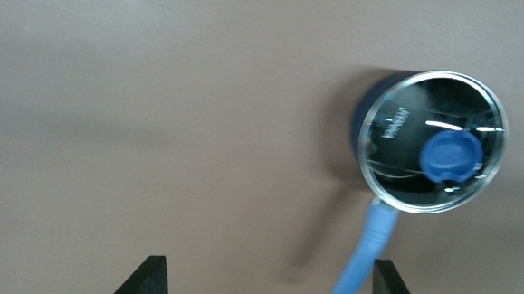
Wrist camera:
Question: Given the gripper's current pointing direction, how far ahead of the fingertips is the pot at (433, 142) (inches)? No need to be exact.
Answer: 8 in

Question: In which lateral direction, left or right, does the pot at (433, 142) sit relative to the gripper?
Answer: Right

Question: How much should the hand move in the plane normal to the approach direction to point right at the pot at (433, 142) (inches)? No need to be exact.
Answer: Right 6 in / up 2 in

